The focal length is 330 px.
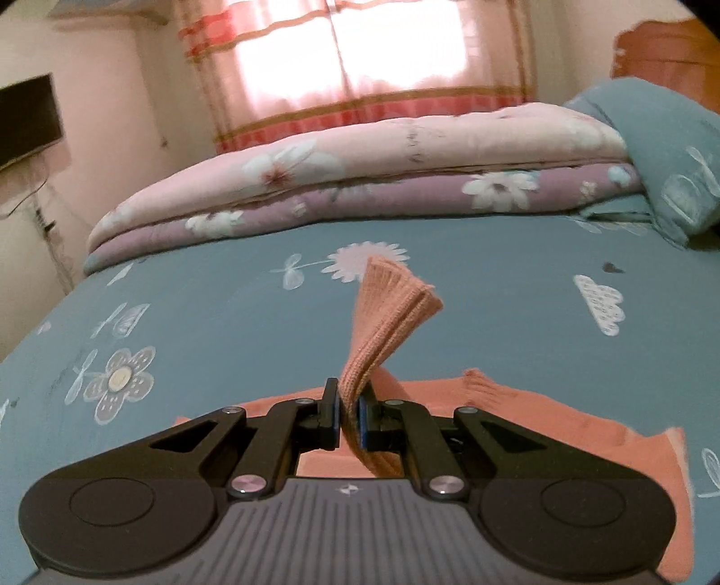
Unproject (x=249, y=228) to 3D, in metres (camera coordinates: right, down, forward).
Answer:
(-0.252, -0.206, 0.817)

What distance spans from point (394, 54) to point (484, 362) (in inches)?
79.63

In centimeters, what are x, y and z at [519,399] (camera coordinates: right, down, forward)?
(16.5, 8.7, 28.7)

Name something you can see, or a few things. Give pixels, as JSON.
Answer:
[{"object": "blue pillow", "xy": [675, 153]}]

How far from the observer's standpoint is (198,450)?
68mm

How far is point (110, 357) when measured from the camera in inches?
20.06

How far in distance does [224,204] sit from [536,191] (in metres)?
0.756

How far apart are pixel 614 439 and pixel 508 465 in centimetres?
27.5

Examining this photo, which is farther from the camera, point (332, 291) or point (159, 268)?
point (159, 268)

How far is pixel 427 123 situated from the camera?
0.658m

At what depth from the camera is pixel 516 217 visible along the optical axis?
62.9 cm

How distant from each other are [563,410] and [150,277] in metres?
0.893

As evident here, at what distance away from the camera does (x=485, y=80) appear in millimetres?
1574

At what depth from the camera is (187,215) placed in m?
0.862

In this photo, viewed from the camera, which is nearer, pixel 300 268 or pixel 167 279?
pixel 300 268

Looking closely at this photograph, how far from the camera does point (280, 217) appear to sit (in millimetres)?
790

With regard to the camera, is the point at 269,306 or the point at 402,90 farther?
the point at 402,90

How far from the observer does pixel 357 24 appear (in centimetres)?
148.7
